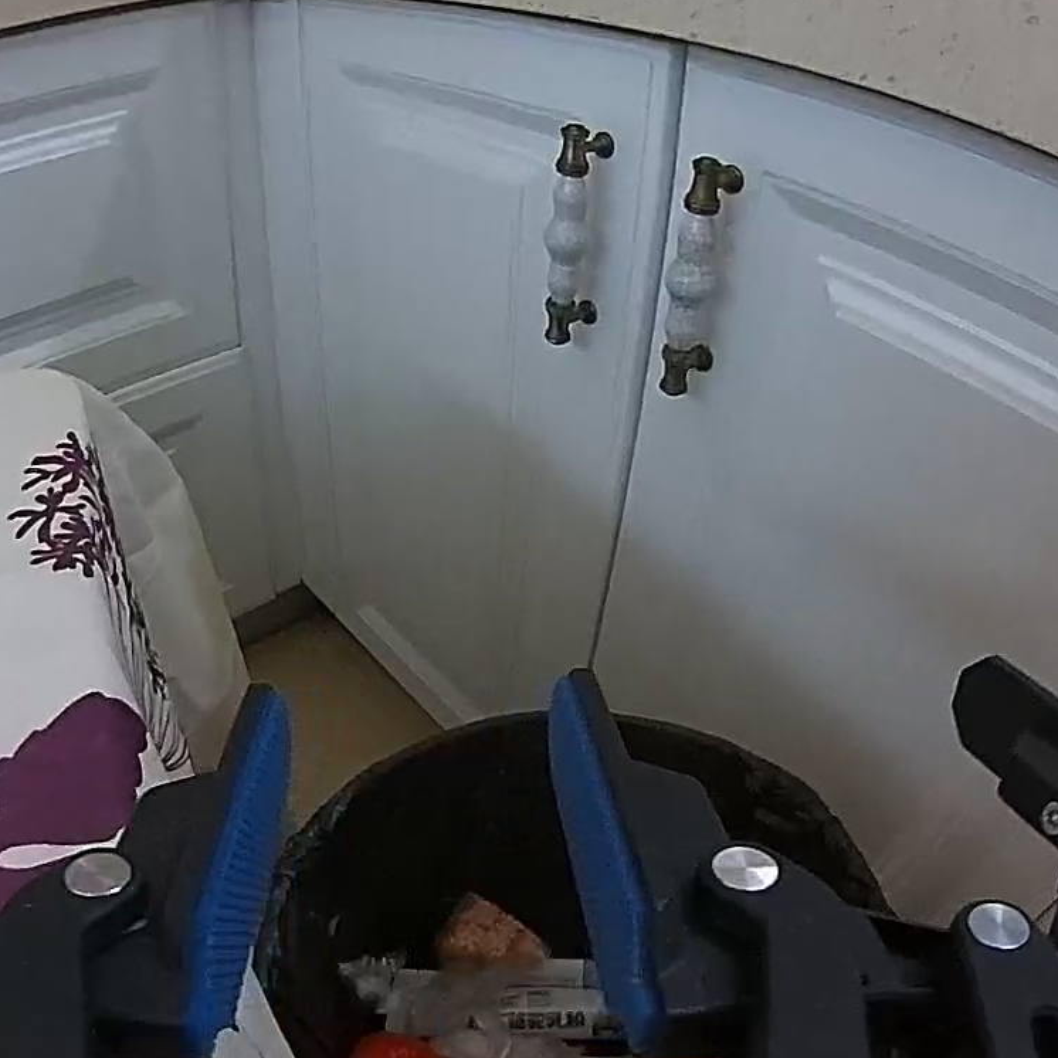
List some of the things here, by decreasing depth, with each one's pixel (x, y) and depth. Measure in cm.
white cabinet: [460, 471]; 62.3 cm
white plastic wrapper: [553, 997]; 39.4 cm

